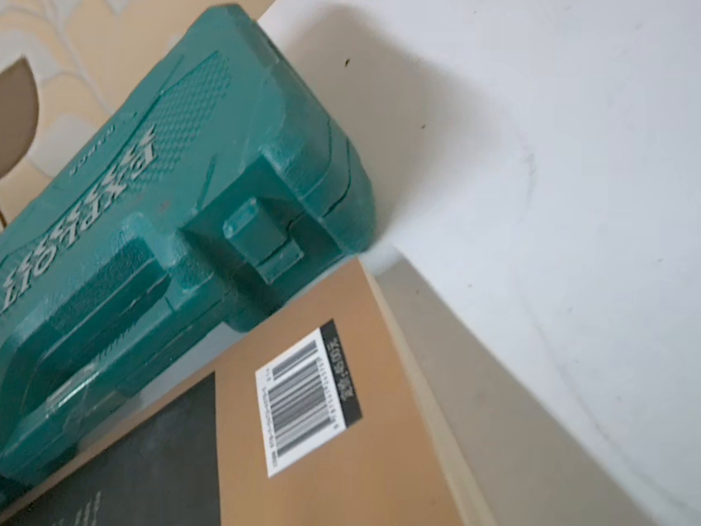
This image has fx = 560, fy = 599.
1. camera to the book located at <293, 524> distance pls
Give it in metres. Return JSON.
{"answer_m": 0.131}
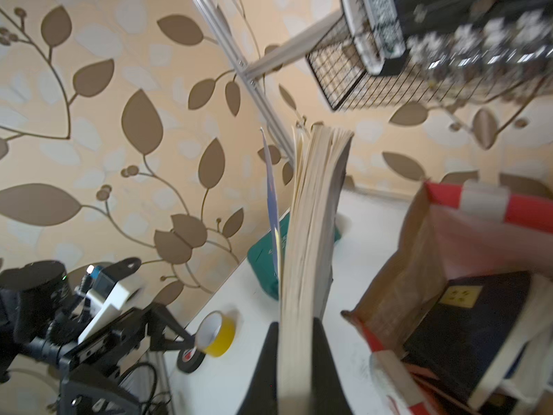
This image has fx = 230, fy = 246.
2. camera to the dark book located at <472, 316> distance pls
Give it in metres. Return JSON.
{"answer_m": 0.248}
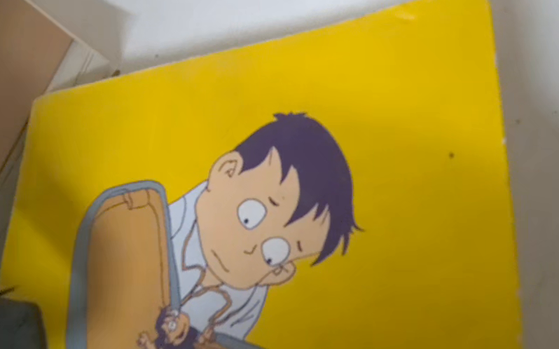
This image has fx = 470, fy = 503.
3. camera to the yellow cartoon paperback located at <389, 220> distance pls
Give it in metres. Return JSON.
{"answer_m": 0.100}
